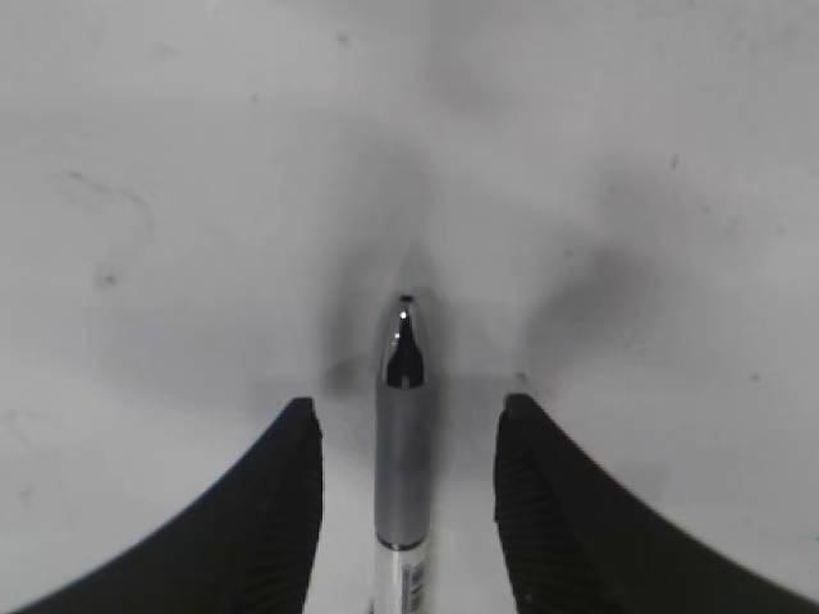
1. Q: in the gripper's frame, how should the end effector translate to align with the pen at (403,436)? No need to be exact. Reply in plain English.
Needs 1 mm left and 4 mm down to point at the pen at (403,436).
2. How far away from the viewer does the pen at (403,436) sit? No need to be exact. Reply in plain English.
About 121 mm.
